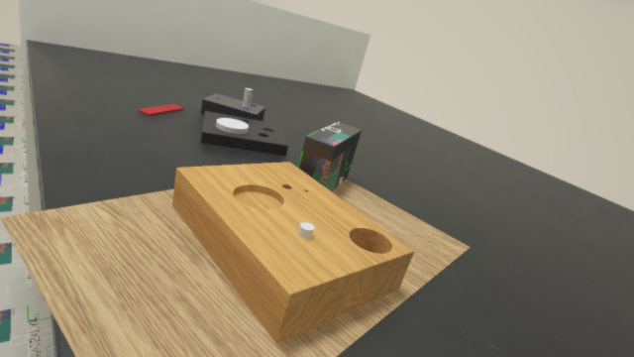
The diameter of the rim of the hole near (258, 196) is 1.9 inches.
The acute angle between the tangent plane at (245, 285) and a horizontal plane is 90 degrees.
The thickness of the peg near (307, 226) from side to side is 0.5 inches.
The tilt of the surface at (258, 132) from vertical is 86 degrees.
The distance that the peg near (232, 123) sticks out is 0.3 inches.
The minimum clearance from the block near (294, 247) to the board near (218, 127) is 5.3 inches.
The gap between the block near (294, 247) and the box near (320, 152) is 0.4 inches.
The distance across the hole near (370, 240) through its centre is 1.5 inches.
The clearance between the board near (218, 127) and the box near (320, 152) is 2.6 inches.
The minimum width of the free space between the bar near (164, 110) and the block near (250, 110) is 1.2 inches.
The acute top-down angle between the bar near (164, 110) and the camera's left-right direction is 71 degrees.
